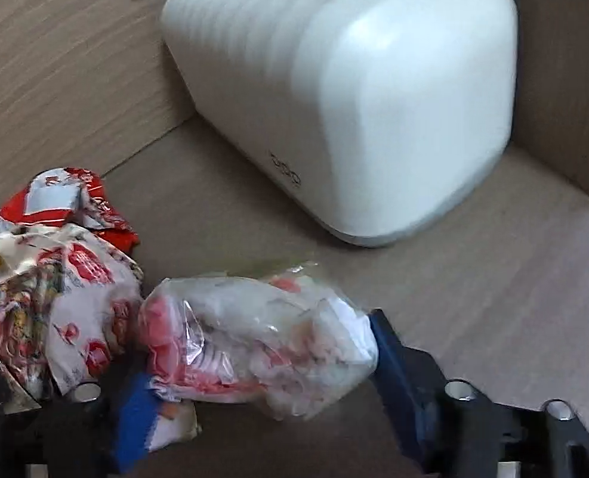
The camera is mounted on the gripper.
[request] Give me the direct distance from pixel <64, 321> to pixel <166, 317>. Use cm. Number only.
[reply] 3.4
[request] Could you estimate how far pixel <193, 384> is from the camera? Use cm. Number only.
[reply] 8.7
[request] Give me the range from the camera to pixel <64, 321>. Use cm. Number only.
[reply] 9.0
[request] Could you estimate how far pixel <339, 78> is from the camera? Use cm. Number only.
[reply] 9.8
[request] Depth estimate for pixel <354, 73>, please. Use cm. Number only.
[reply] 9.6
